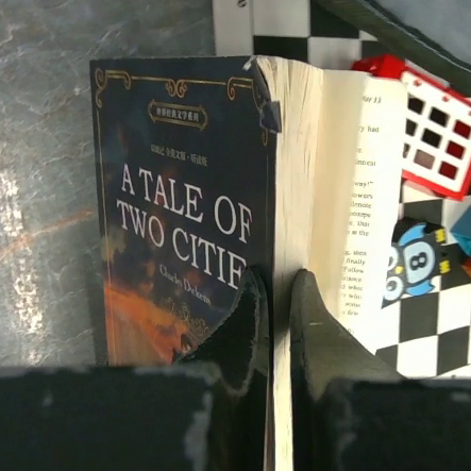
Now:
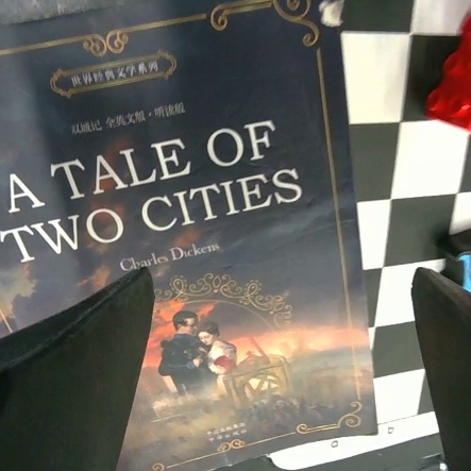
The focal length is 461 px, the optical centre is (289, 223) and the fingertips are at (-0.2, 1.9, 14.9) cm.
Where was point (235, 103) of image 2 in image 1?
[233, 176]
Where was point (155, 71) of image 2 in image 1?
[196, 122]
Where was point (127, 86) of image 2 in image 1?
[180, 127]
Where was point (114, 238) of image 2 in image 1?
[159, 244]
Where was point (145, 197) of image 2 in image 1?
[175, 224]
